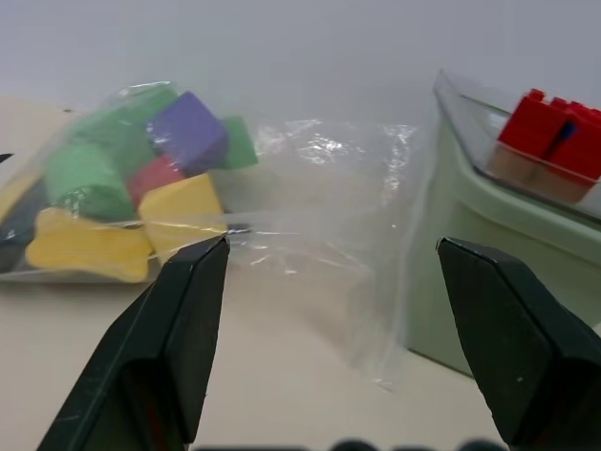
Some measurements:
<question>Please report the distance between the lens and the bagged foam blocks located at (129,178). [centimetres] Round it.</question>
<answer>25</answer>
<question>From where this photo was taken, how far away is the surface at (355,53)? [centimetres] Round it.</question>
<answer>42</answer>
